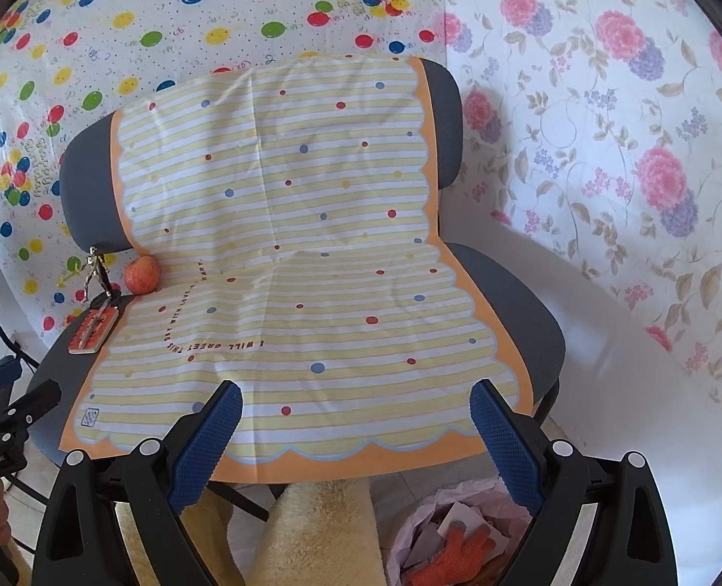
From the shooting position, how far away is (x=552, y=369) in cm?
30.2

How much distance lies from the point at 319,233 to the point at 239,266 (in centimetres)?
15.4

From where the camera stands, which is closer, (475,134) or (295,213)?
(295,213)

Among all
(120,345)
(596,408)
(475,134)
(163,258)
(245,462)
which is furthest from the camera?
(475,134)

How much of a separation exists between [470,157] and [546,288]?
1.328 ft

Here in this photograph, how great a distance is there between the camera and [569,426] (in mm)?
624

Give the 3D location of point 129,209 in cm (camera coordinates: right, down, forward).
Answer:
(-41.5, -15.5, 41.2)

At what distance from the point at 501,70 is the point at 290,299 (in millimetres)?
699

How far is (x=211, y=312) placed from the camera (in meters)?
0.385

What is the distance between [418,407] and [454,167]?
424 mm

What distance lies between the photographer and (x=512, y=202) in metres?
0.663

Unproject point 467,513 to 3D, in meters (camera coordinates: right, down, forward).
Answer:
(0.185, 0.374, 0.393)

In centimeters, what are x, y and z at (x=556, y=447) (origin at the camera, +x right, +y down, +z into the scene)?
(5.5, 4.2, 6.3)

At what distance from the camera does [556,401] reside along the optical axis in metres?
0.664

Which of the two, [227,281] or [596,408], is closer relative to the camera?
[227,281]

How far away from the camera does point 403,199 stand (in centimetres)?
51.7

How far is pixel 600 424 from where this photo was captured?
519mm

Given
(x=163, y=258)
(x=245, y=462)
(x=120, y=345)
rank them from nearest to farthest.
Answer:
(x=245, y=462) < (x=120, y=345) < (x=163, y=258)

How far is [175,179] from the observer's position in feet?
1.326

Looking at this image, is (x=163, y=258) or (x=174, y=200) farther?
(x=163, y=258)

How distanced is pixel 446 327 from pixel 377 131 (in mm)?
334

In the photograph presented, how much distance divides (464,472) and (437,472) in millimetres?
68

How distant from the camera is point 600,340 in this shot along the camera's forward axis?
0.509 metres
